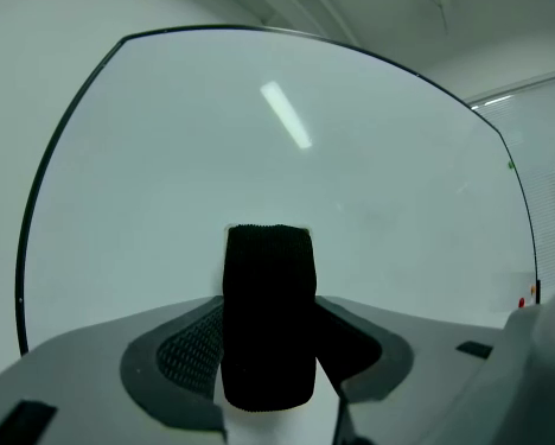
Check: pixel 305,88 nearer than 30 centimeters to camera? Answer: yes
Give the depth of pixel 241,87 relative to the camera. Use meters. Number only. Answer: 0.169
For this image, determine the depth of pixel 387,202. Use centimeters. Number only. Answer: 17.1
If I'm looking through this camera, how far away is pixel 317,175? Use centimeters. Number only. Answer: 16.1
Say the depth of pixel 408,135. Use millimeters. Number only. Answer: 205
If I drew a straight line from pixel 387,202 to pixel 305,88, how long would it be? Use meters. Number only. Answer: 0.164
